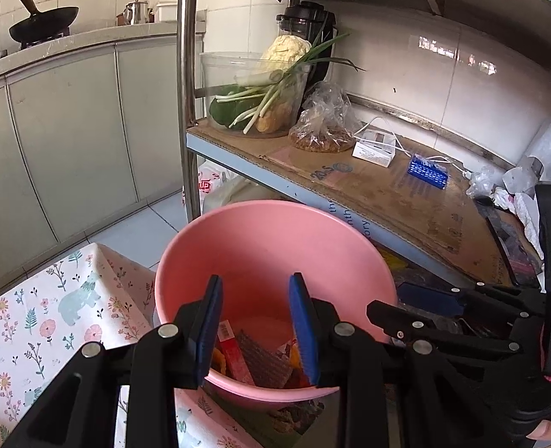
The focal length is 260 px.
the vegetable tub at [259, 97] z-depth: 0.421m
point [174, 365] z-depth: 0.066m
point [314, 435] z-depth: 0.291m
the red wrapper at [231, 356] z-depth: 0.332m
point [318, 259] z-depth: 0.335m
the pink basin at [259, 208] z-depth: 0.307m
